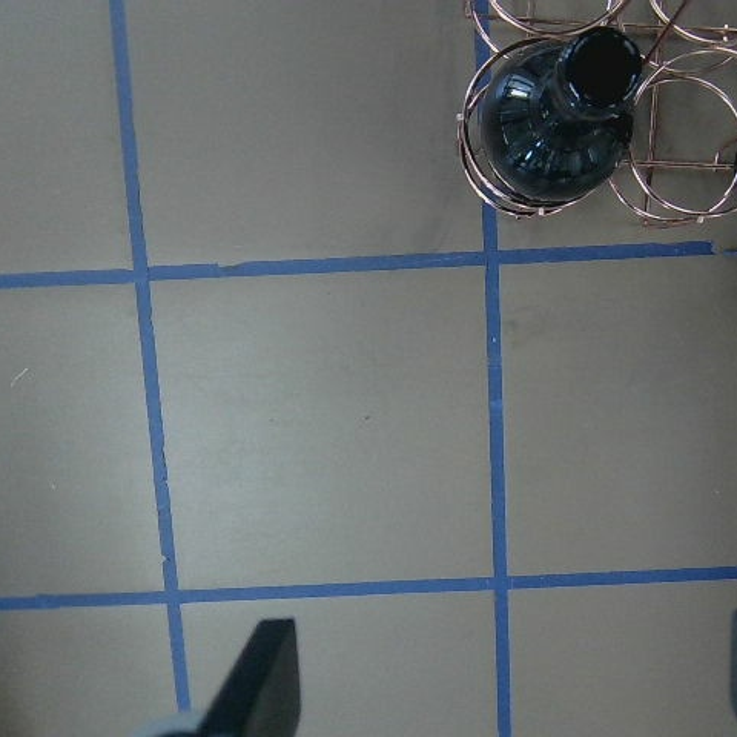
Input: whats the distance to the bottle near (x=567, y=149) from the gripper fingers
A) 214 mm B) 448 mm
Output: A)
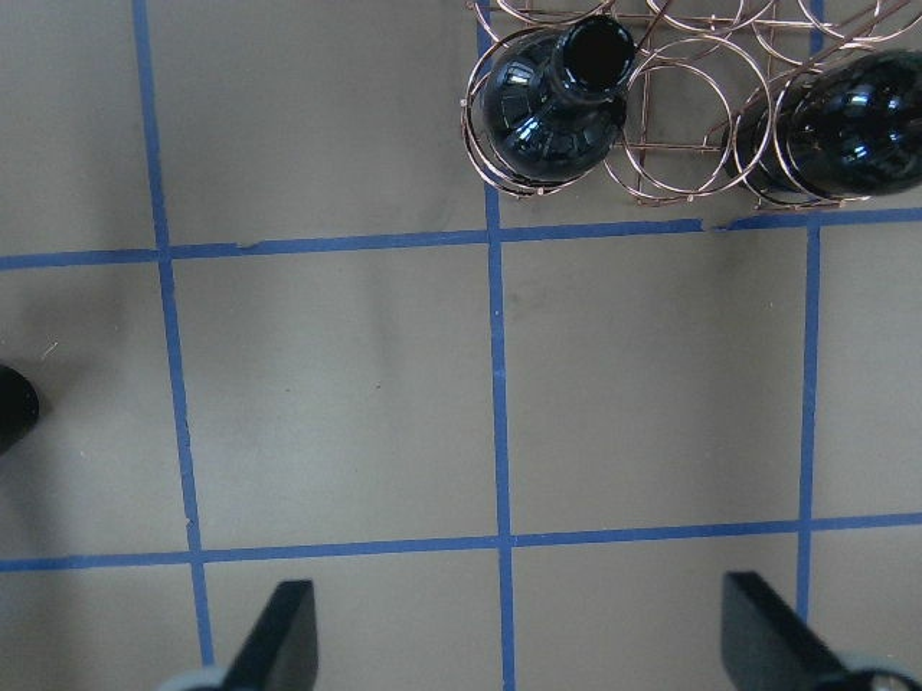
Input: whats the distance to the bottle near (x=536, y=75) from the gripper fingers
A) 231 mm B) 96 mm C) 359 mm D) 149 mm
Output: A)
